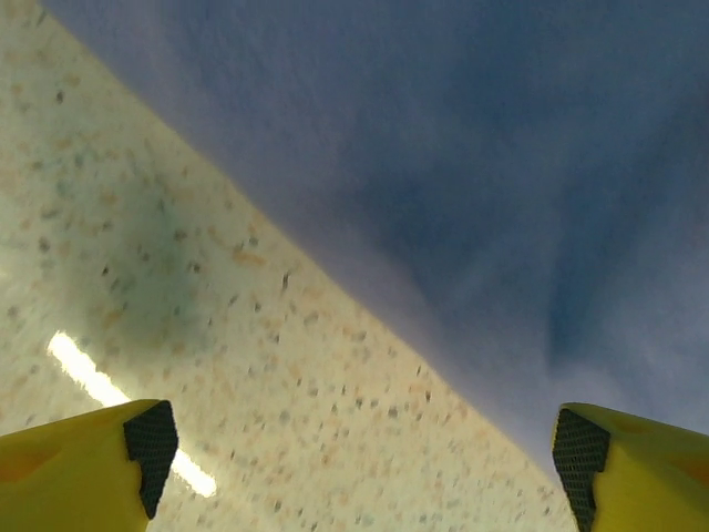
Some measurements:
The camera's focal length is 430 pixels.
how far left-right is the fabric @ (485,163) relative to the hand
[meters]
Just about 0.031 metres right.

Measured only along the gripper's pointing direction, how far away from the fingertips is the fabric, in meters?
Approx. 0.040 metres.

